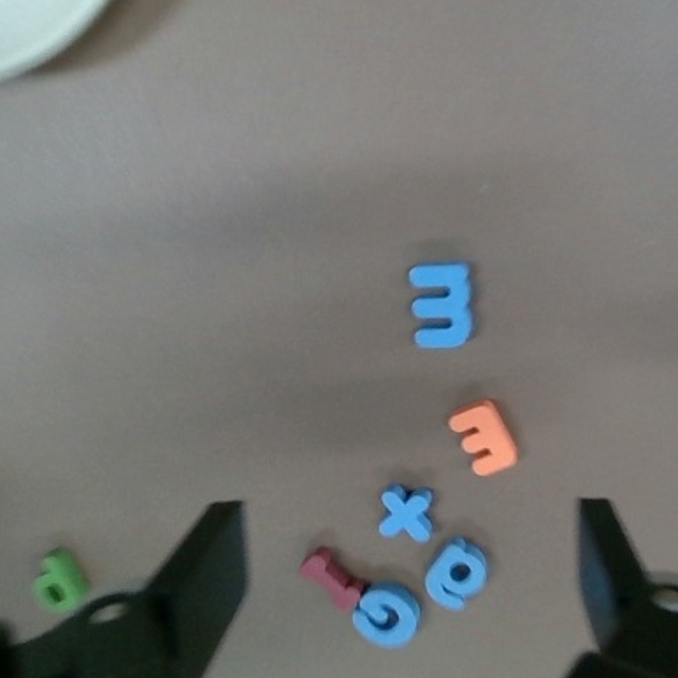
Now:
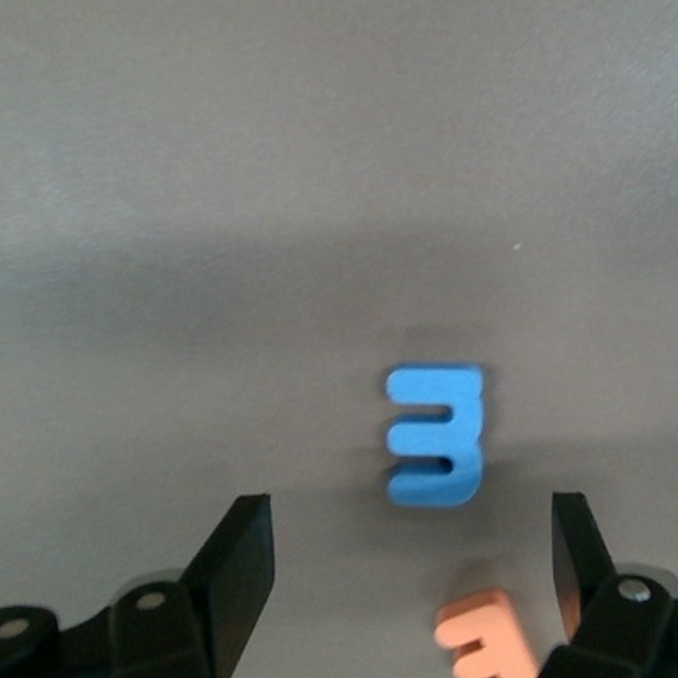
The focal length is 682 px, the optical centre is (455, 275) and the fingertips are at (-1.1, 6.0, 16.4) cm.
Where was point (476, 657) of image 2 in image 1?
[475, 437]
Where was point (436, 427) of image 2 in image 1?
[441, 300]
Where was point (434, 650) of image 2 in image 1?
[451, 437]
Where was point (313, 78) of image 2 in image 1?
[383, 65]
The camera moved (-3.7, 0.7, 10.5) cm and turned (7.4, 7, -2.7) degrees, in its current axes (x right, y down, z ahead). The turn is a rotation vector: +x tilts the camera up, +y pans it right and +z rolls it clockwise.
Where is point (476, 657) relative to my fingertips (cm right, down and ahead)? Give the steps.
Same point in image 1: (475, 437)
Lens distortion: small
Without the rotation = (475, 437) rotated by (-7.4, -7, 2.7) degrees = (380, 533)
Shift in y = 533 - 657 = -124 px
Pixels from centre = 533 - 275 = 258 px
Depth = (focal length * move down - pixels from centre * move ahead) / shift = (682 * 0.7 - 258 * 10.5) / (-124) = (477.4 - 2709) / (-124) = -2231.6 / (-124) = 18.0 cm
Right of the camera = (x - centre x) * depth / focal length = (476 - 455) * 18.0 / 682 = 0.6 cm
Down from the camera = (y - centre y) * depth / focal length = (657 - 275) * 18.0 / 682 = 10.1 cm
From the fingertips = (right, down, depth) - fingertips = (0.6, 10.1, 18.0) - (-1.1, 6.0, 16.4) = (1.7, 4.1, 1.6) cm
Between the fingers? no
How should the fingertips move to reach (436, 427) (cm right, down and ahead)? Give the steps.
Same point in image 1: (441, 300)
Lens distortion: small
Without the rotation = (441, 300) rotated by (-7.4, -7, 2.7) degrees = (353, 387)
Shift in x = 353 - 436 = -83 px
Pixels from centre = 353 - 455 = -102 px
Depth = (focal length * move right - pixels from centre * move ahead) / shift = (682 * (-3.7) - (-102) * 10.5) / (-83) = (-2523.4 - (-1071)) / (-83) = -1452.4 / (-83) = 17.5 cm
Right of the camera = (x - centre x) * depth / focal length = (436 - 455) * 17.5 / 682 = -0.5 cm
Down from the camera = (y - centre y) * depth / focal length = (427 - 275) * 17.5 / 682 = 3.9 cm
From the fingertips = (right, down, depth) - fingertips = (-0.5, 3.9, 17.5) - (-1.1, 6.0, 16.4) = (0.6, -2.1, 1.1) cm
Between the fingers? no
